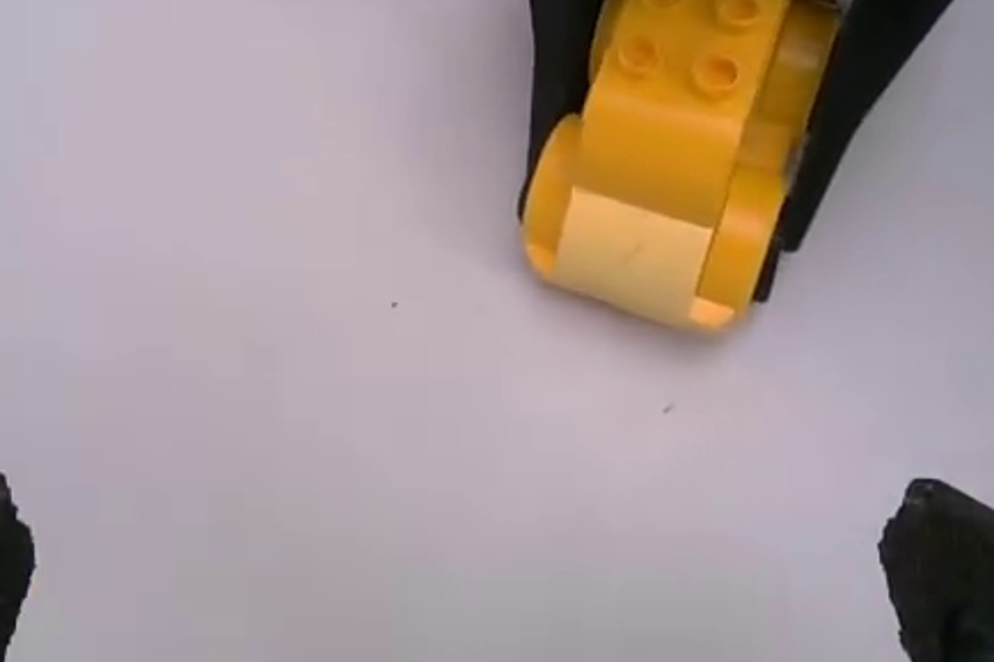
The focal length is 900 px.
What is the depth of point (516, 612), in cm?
20.9
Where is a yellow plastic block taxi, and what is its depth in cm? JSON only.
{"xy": [669, 115], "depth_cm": 18.5}
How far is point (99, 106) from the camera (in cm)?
28.1
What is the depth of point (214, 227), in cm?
25.9
